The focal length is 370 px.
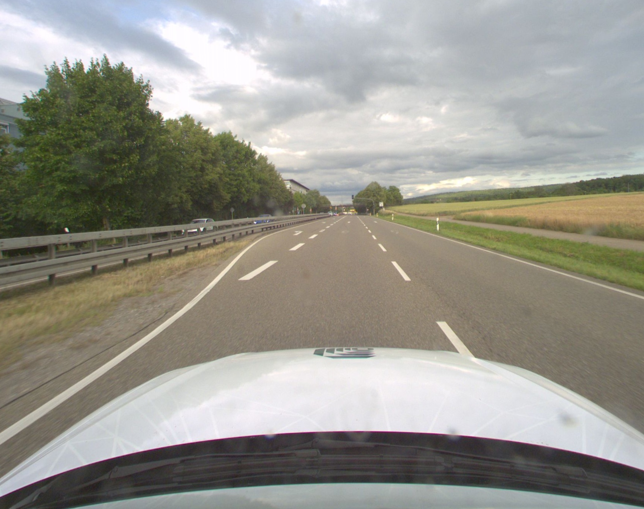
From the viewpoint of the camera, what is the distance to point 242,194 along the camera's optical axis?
54.1 m

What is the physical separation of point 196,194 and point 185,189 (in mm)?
2546

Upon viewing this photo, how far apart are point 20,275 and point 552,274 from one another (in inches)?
430

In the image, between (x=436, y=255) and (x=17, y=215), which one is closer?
(x=436, y=255)

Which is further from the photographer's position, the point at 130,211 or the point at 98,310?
the point at 130,211

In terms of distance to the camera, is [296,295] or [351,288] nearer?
[296,295]

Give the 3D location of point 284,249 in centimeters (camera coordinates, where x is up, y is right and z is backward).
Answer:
(25, -149, -1517)

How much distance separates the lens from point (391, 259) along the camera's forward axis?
11.3 metres

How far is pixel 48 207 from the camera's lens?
2821 centimetres

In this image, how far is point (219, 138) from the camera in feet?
167

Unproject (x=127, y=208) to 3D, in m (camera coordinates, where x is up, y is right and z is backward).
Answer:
(3.79, -15.62, -30.12)

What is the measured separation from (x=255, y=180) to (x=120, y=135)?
118 ft

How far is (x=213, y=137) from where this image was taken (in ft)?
167

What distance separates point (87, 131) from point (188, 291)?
21821mm

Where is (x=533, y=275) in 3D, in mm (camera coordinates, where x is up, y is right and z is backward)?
(-444, 4736, -8103)

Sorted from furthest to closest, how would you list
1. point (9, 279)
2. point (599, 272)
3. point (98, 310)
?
point (599, 272) > point (9, 279) > point (98, 310)

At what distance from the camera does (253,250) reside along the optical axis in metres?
14.9

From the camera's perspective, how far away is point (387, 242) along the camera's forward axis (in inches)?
670

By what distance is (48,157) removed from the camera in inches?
926

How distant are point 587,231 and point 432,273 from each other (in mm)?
18259

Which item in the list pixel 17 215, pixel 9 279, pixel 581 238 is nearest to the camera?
pixel 9 279

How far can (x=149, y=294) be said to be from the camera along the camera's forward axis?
7.39 metres

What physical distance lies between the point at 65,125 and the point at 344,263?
2199 cm
